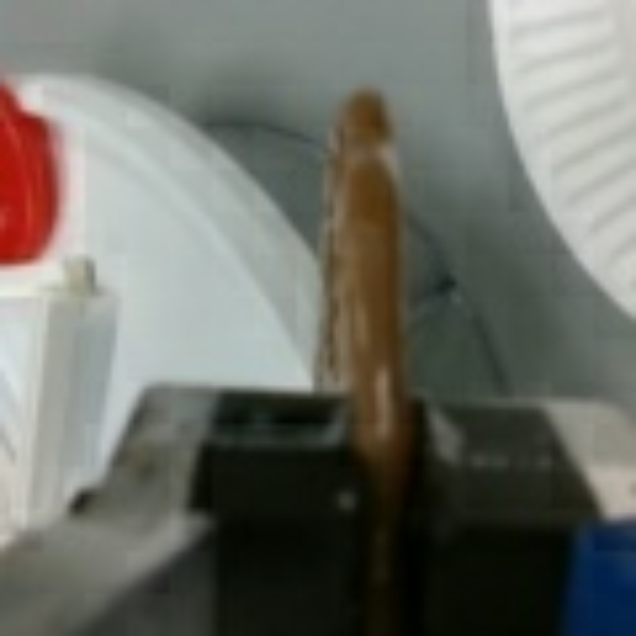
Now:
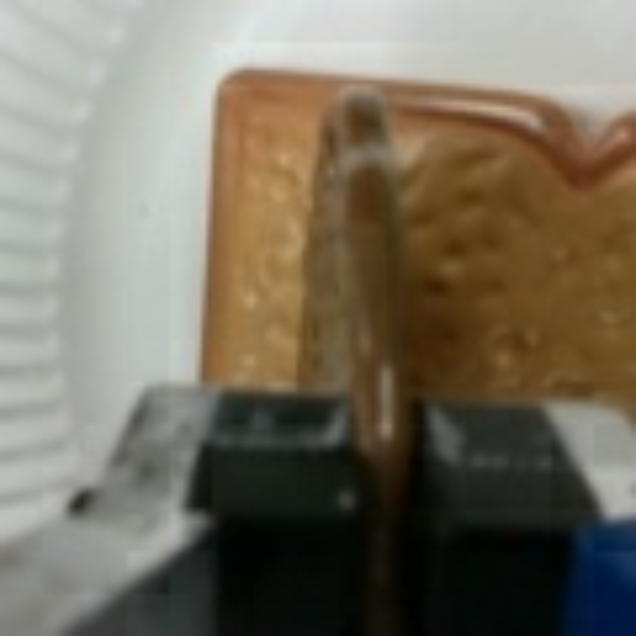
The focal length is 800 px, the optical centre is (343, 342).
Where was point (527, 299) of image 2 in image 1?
out of view
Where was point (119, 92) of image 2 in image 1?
out of view
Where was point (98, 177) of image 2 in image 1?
out of view
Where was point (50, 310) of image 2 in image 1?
out of view
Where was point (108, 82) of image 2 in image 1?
out of view
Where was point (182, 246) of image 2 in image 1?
out of view
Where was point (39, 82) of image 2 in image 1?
out of view
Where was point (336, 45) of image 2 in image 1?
out of view
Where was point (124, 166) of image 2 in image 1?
out of view
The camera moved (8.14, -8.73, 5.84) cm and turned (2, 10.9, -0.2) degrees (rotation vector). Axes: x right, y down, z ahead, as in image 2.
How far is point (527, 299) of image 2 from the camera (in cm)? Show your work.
Same point in image 1: out of view, so can't triangulate
Estimated depth ≈ 10.4 cm
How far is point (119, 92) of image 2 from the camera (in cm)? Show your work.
Same point in image 1: out of view, so can't triangulate
Estimated depth ≈ 13.9 cm
